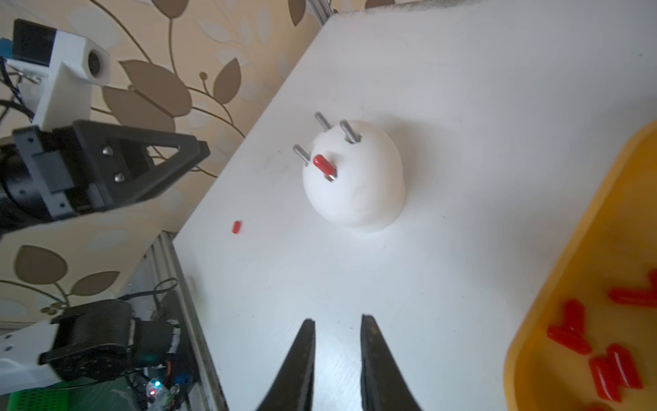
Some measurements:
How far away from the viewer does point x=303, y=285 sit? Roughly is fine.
approx. 0.33m
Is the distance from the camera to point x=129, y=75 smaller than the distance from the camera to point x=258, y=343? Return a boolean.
false
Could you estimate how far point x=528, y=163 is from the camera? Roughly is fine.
approx. 0.24m
